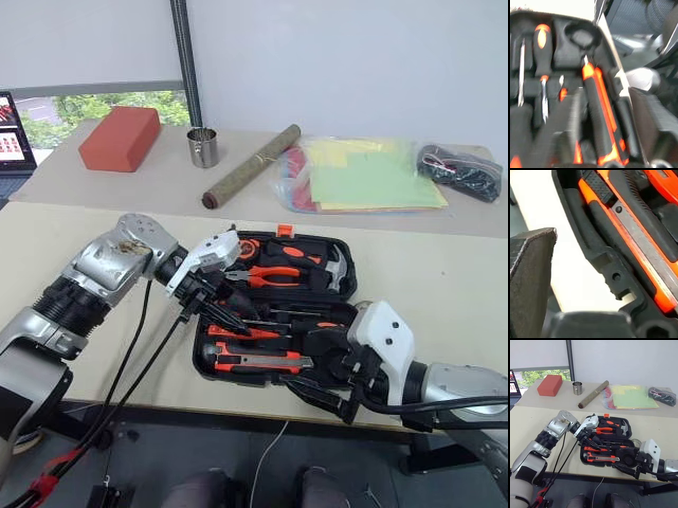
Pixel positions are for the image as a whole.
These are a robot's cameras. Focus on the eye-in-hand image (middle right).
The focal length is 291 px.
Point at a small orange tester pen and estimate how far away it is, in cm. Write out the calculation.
Location: (663, 183)
Opposite edges: (659, 192), (677, 176)
Size in the image = sqrt((677 - 659)^2 + (192 - 176)^2) = 24 px
Actual size ≈ 1.9 cm
Depth = focal length * actual size / size in the image = 291 * 1.9 / 24 = 23.0 cm
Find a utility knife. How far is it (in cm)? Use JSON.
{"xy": [639, 241], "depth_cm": 18.8}
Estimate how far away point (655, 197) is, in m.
0.22
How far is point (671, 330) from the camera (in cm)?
5.0
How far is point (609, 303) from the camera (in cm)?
18.3
